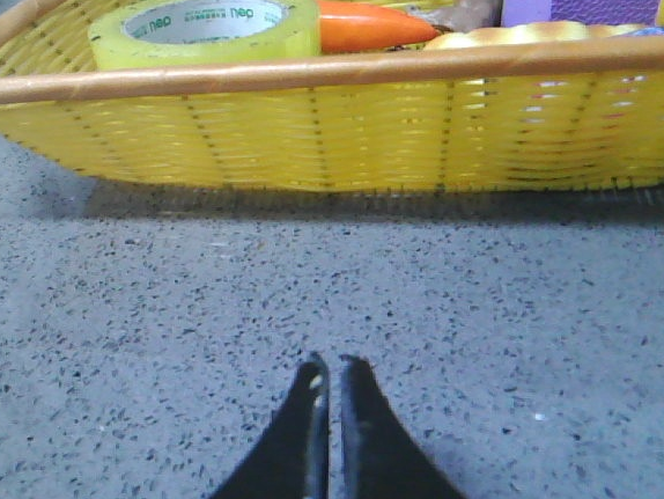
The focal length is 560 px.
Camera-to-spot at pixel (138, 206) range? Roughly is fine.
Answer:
about 255 millimeters
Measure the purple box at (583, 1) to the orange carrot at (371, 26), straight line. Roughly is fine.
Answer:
about 115 millimeters
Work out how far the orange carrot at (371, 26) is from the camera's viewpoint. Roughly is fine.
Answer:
about 339 millimeters
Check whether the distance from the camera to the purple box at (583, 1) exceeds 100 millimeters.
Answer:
yes
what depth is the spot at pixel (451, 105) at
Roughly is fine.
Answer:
about 186 millimeters
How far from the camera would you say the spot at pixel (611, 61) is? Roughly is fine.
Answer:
about 164 millimeters
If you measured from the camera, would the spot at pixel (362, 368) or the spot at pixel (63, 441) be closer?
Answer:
the spot at pixel (362, 368)
